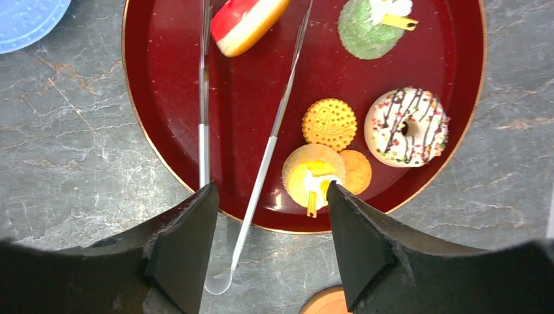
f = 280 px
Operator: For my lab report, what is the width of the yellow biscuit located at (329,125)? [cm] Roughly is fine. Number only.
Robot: 5
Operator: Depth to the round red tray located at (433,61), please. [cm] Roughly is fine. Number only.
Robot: 26
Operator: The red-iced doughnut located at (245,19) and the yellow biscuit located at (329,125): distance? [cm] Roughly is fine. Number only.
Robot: 11
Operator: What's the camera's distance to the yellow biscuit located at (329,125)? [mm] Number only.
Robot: 248
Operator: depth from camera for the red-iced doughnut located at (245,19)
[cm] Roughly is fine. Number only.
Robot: 20
